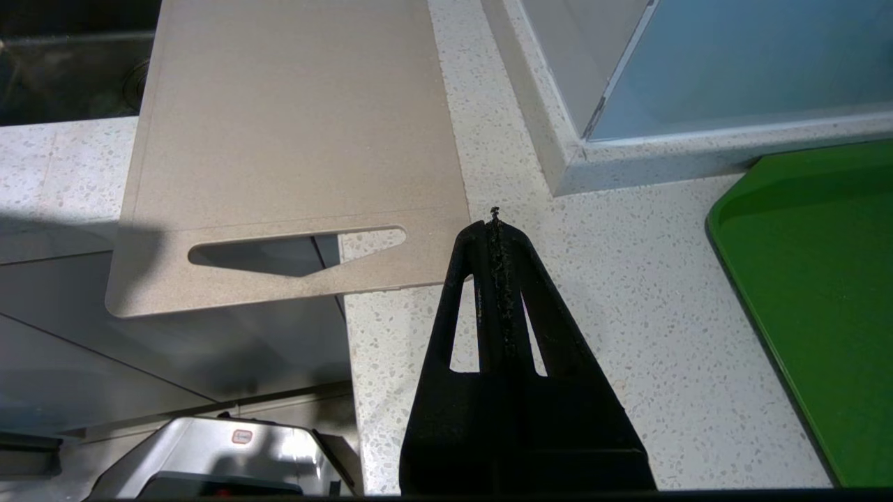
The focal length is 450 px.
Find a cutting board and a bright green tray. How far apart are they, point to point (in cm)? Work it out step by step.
Cutting board: pixel (296, 143), depth ≈ 36.1 cm
Bright green tray: pixel (801, 218), depth ≈ 37.1 cm
Difference in the image plane ≈ 42.5 cm
Depth difference = 37.1 - 36.1 = 1.0 cm
Distance = sqrt(difference in the image plane^2 + depth difference^2) = sqrt(42.5^2 + 1.0^2) = 42.5 cm
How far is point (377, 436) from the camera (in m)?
0.27
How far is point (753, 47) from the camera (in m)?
0.28
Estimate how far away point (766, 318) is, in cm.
32.4
